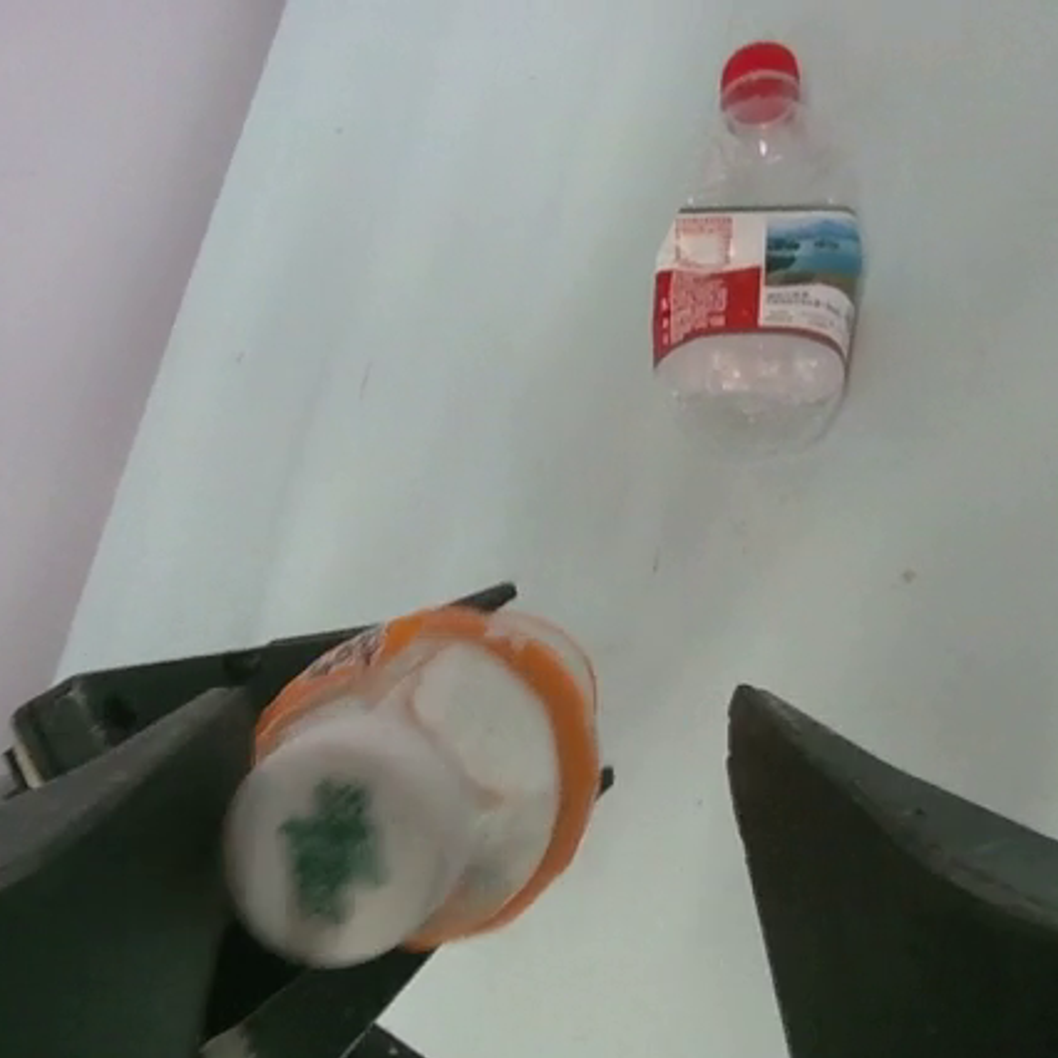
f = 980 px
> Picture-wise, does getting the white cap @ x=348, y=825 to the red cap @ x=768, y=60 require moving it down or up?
Up
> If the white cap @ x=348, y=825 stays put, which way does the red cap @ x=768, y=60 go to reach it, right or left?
Left
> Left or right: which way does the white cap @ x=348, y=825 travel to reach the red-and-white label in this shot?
Right
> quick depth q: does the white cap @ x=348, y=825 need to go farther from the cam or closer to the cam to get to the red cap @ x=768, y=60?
Farther
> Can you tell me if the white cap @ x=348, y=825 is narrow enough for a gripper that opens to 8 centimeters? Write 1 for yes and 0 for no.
1
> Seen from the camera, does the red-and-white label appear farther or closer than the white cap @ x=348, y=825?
Farther
